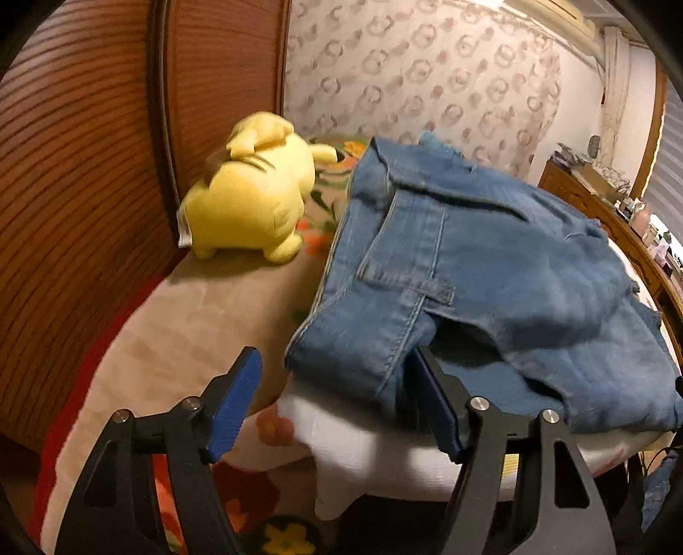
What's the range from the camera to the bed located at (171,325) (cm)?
roughly 36.7 cm
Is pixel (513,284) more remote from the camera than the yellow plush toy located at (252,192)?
no
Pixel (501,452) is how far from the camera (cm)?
roughly 4.7 cm
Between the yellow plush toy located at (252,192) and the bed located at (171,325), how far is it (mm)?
roughly 252 mm
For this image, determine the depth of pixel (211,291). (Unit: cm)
roughly 42.7 cm
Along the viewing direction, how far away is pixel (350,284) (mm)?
roughly 146 mm
